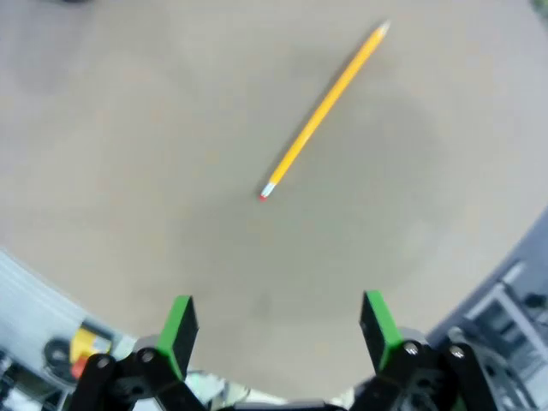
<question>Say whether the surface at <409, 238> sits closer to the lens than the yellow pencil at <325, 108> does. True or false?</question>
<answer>false</answer>
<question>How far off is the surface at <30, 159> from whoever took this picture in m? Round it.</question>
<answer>0.24 m</answer>
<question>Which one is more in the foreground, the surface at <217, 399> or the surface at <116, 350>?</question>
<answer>the surface at <116, 350></answer>
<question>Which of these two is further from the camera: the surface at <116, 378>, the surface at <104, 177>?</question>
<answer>the surface at <104, 177></answer>
